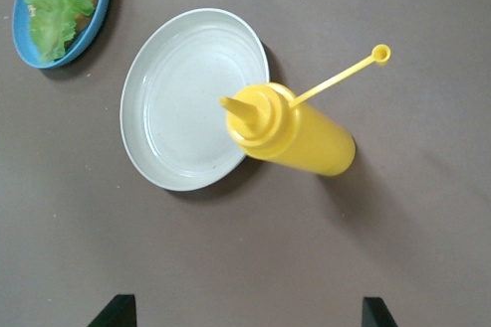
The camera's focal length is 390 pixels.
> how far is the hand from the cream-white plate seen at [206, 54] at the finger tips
0.328 meters.
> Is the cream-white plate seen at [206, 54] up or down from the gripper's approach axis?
Up.
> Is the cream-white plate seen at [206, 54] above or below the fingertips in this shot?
Above.
